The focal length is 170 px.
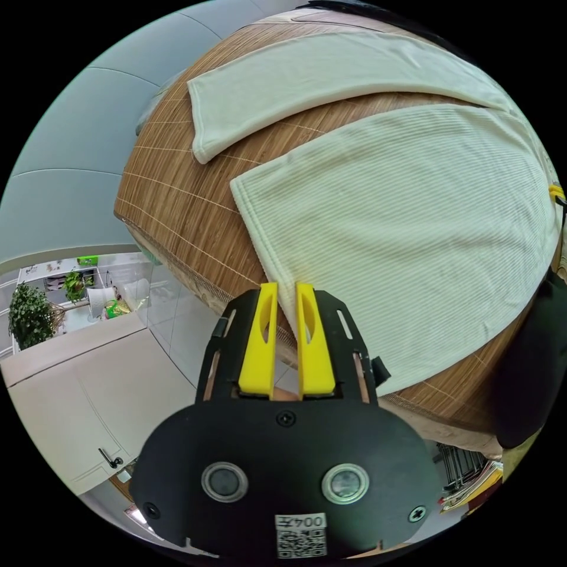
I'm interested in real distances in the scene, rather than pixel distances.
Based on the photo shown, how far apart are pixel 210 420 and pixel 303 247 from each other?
15.2 centimetres

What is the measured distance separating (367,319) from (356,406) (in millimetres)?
128

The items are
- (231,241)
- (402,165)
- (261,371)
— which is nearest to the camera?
(261,371)

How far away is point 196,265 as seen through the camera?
212 millimetres

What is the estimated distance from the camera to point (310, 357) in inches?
2.86

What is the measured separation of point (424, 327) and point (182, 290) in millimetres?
1295

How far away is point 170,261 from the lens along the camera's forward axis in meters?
0.229

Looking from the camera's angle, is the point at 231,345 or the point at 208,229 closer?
the point at 231,345

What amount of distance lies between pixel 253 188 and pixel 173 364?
1680 mm

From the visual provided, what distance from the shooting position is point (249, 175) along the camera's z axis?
6.33 inches

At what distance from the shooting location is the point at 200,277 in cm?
21.3

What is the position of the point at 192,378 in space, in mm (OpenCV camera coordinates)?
(-835, 803, 1206)

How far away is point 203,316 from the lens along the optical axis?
40.67 inches

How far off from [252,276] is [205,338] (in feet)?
3.570

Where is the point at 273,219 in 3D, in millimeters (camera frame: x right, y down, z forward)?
(-14, -71, 165)

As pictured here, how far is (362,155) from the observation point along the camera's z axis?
0.126m

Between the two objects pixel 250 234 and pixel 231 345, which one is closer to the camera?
pixel 231 345

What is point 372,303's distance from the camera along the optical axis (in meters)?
0.157

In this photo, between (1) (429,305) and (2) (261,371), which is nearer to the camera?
(2) (261,371)

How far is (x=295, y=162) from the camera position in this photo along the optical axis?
14.5 centimetres

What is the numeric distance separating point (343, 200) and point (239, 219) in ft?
0.387

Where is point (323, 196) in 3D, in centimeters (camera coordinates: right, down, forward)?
(3.6, -9.0, 14.7)

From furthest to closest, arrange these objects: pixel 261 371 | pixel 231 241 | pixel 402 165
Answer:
pixel 231 241, pixel 402 165, pixel 261 371
